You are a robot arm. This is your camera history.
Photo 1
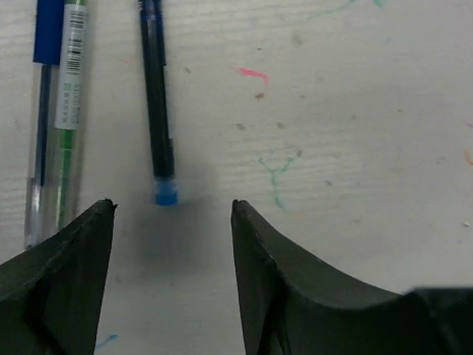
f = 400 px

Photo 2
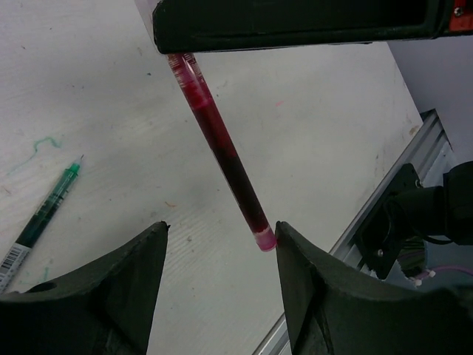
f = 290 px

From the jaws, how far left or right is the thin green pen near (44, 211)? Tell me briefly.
From here, 114 millimeters to the left.
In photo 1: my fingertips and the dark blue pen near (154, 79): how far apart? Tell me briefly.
Something like 52 millimeters.
